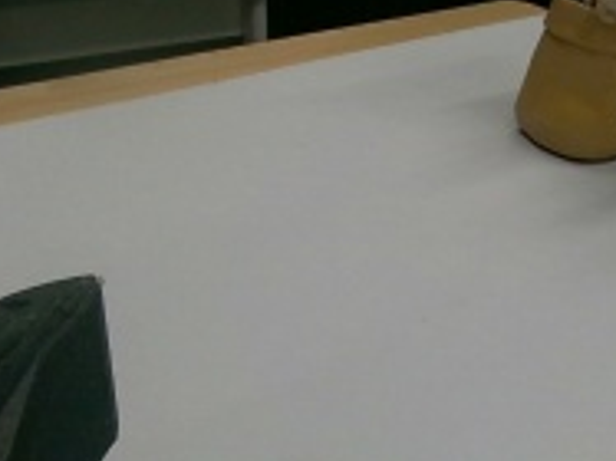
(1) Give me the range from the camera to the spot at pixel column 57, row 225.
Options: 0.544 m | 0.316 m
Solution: 0.316 m
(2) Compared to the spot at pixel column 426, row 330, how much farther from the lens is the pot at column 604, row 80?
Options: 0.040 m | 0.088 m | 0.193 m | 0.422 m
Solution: 0.088 m
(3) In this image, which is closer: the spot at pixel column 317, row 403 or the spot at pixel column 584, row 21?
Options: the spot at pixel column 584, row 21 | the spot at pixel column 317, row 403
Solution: the spot at pixel column 317, row 403
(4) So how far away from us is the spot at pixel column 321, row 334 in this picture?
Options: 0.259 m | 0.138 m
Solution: 0.259 m
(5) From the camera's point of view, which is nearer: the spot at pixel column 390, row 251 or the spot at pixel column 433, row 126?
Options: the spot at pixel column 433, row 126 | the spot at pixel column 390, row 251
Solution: the spot at pixel column 390, row 251
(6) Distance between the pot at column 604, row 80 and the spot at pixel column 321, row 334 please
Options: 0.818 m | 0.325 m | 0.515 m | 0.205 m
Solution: 0.205 m
